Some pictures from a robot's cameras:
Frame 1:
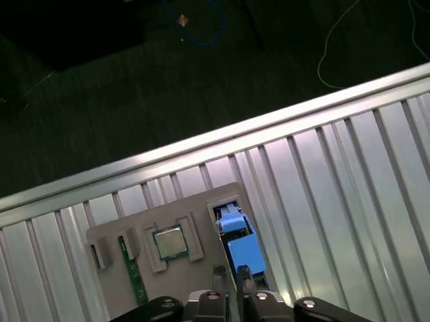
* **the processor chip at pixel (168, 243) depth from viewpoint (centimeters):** 32
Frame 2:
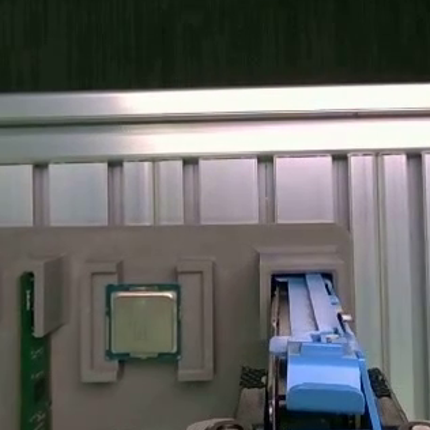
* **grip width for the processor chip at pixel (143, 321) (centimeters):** 4
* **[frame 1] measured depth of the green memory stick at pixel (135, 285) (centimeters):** 31
